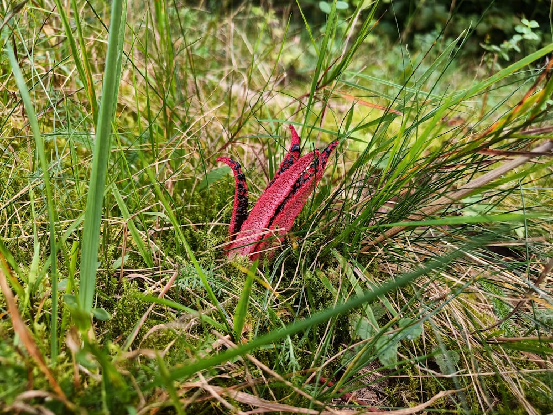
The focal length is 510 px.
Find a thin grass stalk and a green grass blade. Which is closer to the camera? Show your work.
Thin grass stalk: at (314, 318), depth ≈ 16.2 cm
Green grass blade: at (50, 196), depth ≈ 19.3 cm
Depths: 16.2 < 19.3
Closer: thin grass stalk
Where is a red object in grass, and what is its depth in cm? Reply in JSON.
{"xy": [274, 199], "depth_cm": 25.6}
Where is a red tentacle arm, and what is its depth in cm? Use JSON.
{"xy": [238, 197], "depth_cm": 26.1}
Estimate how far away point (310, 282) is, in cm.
26.2
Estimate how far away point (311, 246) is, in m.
0.27
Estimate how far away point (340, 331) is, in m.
0.25
